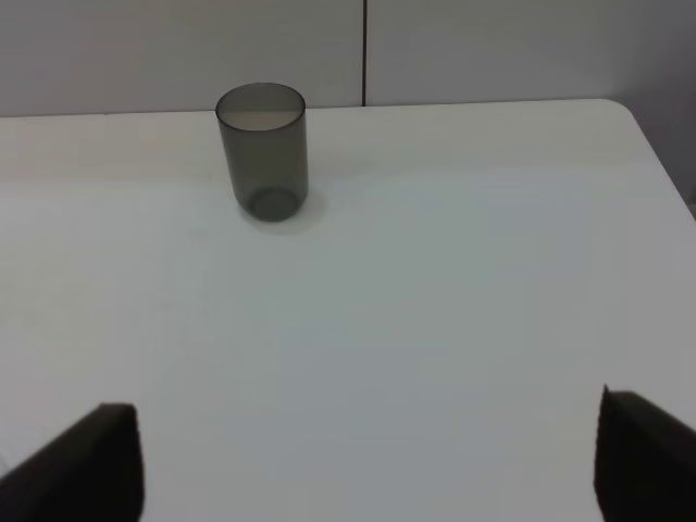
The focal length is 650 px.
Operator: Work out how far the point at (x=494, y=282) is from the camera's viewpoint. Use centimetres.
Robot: 48.2 cm.
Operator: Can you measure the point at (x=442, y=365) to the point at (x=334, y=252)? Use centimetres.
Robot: 13.3 cm.
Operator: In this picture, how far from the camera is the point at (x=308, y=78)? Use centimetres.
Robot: 63.3 cm.
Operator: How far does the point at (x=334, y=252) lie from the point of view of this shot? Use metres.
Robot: 0.514 m.
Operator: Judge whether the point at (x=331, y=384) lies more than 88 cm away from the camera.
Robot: No.
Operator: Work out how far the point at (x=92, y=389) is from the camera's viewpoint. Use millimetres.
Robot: 441 mm.
